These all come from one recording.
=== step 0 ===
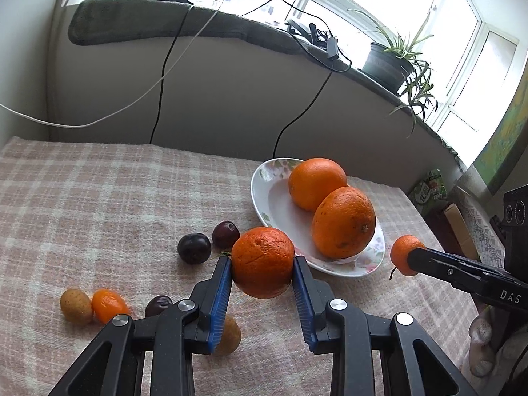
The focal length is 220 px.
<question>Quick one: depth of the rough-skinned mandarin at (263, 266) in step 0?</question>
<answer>4.2 inches</answer>
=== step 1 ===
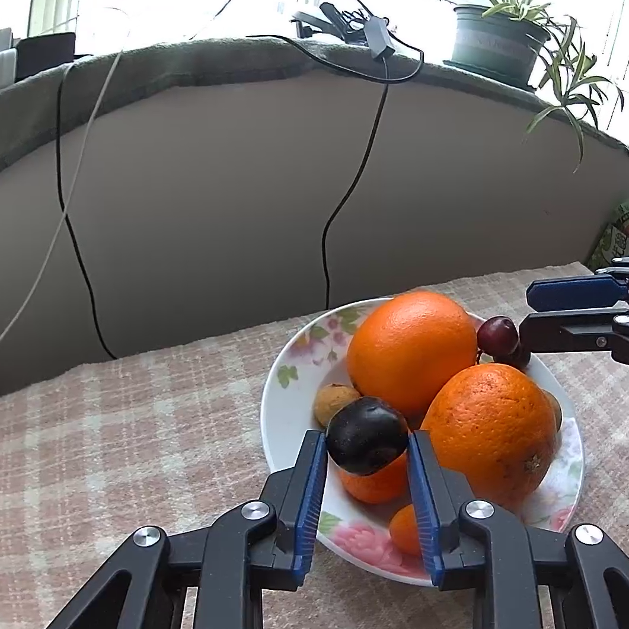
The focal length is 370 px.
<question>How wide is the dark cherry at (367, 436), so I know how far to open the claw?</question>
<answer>1.0 inches</answer>
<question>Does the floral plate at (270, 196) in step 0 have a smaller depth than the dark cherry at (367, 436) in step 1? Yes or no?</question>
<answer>no</answer>
